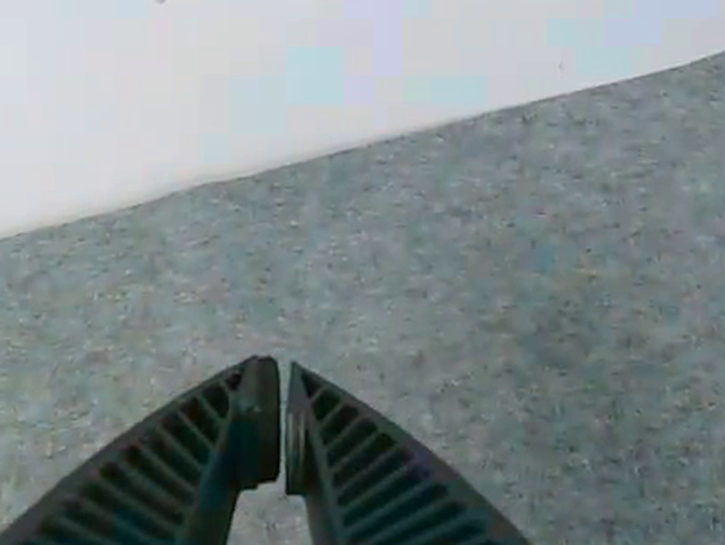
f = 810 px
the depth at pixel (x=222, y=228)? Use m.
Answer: Depth: 0.460 m.
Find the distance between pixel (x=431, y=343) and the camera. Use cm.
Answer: Pixel (x=431, y=343) sits about 41.9 cm away.
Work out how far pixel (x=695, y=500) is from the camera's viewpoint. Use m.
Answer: It's roughly 0.375 m from the lens.
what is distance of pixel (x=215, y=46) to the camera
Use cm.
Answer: Roughly 40.7 cm.
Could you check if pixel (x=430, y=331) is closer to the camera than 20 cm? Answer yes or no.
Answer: no
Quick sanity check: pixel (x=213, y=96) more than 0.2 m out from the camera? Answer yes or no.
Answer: yes
